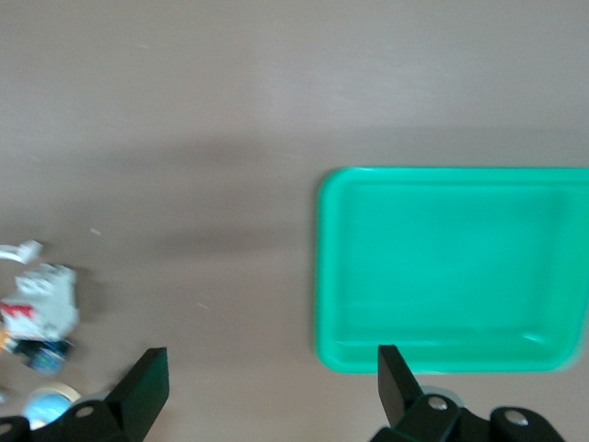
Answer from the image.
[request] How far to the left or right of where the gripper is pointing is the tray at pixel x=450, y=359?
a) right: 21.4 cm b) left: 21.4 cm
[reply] a
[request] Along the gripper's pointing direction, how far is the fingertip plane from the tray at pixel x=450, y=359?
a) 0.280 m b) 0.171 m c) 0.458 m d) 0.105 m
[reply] a
